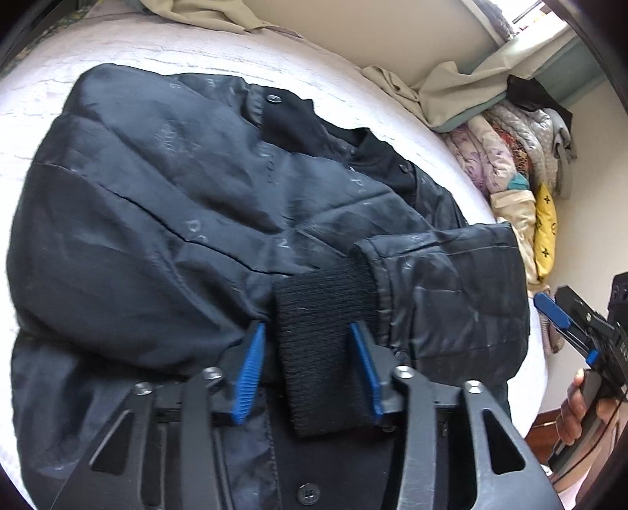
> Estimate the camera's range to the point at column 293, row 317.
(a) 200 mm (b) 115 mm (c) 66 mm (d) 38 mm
(b)
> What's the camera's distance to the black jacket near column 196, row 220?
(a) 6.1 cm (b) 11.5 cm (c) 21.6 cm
(b)
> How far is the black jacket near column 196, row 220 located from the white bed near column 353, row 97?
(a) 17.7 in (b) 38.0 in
(a)
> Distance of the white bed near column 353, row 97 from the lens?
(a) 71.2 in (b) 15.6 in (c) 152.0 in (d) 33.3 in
(b)
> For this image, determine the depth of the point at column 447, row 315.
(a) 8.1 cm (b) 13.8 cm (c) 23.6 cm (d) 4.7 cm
(b)
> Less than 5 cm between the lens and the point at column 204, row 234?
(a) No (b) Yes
(a)
